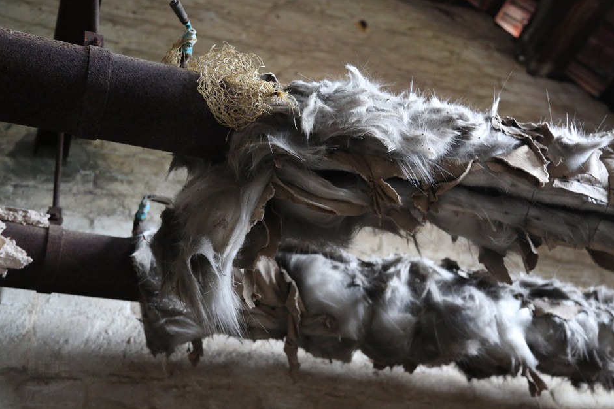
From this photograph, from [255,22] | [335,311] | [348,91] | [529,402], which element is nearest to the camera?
[348,91]

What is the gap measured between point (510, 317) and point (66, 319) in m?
1.18

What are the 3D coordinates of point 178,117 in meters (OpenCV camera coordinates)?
(-0.23, -0.16, 1.02)

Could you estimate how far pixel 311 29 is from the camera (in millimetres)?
2923

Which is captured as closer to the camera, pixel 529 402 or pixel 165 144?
pixel 165 144

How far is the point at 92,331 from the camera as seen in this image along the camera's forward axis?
1.49 m

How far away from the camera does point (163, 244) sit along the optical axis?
1090 mm

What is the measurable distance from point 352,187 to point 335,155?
0.08 meters

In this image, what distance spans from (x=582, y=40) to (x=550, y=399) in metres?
2.14

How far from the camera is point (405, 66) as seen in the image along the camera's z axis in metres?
2.98

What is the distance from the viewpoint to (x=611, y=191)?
1.10m

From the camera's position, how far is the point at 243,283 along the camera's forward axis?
1.10 meters

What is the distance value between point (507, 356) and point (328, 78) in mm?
859

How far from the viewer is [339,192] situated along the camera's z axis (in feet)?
3.40

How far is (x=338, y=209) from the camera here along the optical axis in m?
1.05

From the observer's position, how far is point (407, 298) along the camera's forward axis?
4.87ft

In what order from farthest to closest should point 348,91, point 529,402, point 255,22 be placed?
point 255,22, point 529,402, point 348,91

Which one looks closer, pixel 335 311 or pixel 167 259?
pixel 167 259

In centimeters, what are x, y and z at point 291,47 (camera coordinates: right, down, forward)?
(-8, -77, 278)

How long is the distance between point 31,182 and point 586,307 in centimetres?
173

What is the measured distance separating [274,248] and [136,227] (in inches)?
18.2

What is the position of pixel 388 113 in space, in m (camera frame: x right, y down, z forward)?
(0.15, -0.16, 1.02)

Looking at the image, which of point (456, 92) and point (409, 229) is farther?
point (456, 92)
